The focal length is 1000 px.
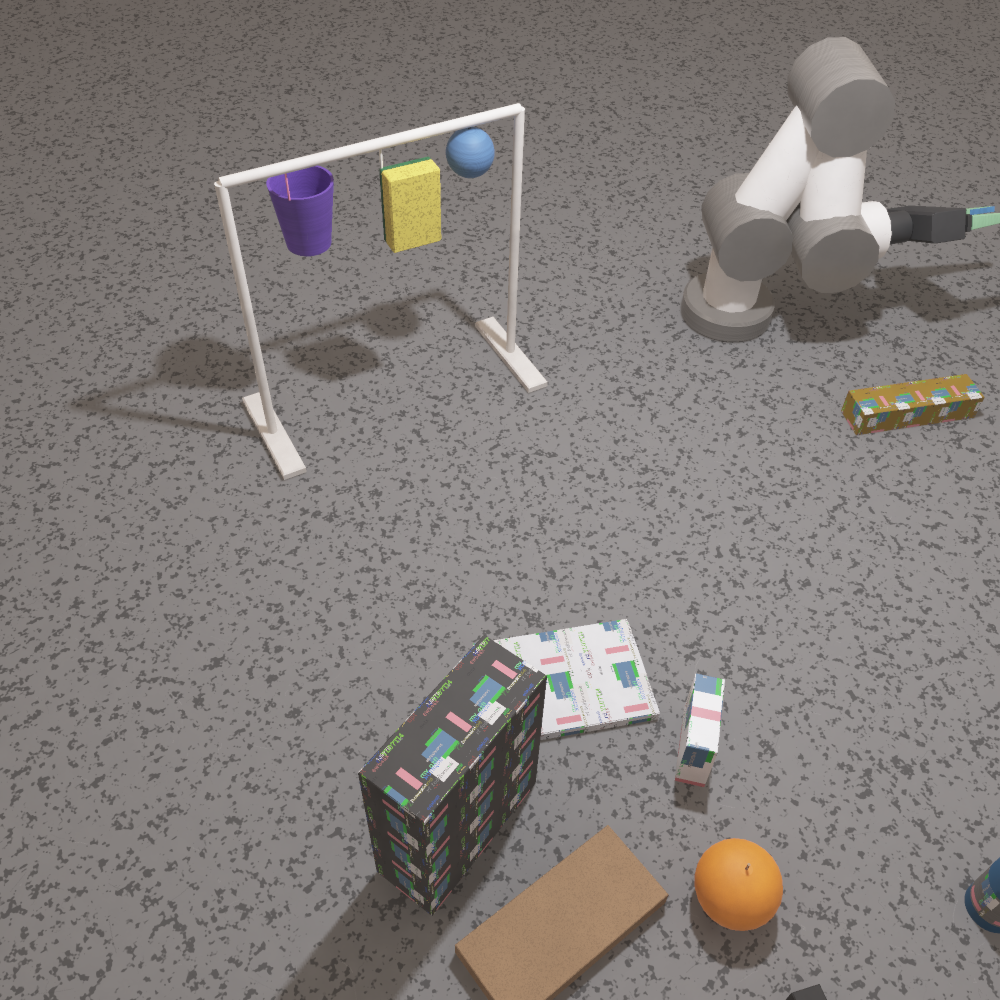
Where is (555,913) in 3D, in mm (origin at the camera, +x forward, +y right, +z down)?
(902, 50, 373)

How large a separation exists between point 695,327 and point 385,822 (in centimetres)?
91.4

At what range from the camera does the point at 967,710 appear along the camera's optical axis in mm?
1074

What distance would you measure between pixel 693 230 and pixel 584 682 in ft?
2.934

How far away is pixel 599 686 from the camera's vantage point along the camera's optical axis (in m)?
1.069

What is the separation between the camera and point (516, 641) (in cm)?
110.4

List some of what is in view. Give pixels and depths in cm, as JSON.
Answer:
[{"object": "box", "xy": [700, 730], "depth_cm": 96.8}, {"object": "ball", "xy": [470, 152], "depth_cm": 113.4}]

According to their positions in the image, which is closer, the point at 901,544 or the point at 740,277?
the point at 901,544

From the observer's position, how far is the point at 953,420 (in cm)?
136.6

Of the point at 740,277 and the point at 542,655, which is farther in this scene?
the point at 740,277

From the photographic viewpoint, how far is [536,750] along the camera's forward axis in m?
0.946

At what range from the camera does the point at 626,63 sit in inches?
80.20

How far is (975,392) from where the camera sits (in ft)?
4.422

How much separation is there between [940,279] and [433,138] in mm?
908

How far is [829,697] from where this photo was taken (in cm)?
108.1

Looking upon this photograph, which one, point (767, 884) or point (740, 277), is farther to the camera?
point (740, 277)

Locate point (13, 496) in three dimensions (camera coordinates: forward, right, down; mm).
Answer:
(1244, -604, -4)

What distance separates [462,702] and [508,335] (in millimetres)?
695
